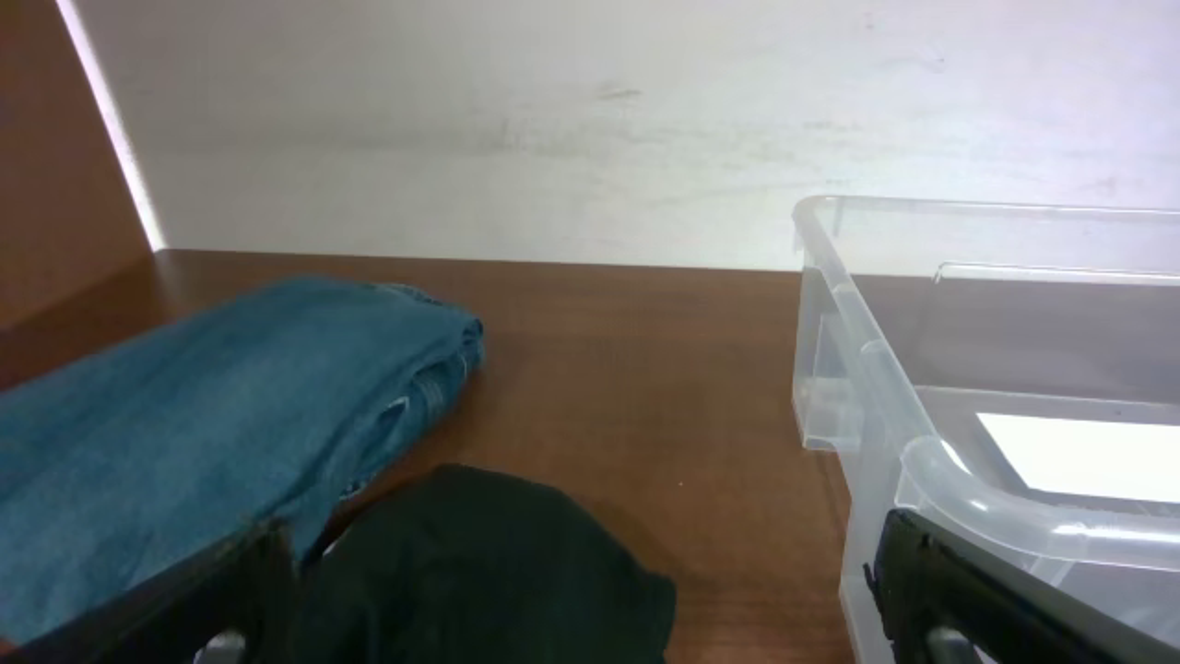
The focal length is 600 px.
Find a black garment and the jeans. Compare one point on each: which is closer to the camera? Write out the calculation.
Black garment: pixel (472, 572), depth ≈ 25.0 cm
Jeans: pixel (211, 430), depth ≈ 29.9 cm
Compare the depths: 25.0 < 29.9
Closer to the camera: black garment
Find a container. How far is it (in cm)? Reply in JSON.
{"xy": [985, 395], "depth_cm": 41.1}
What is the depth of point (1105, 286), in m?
0.375
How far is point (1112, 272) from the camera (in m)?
0.367
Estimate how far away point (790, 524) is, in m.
0.322
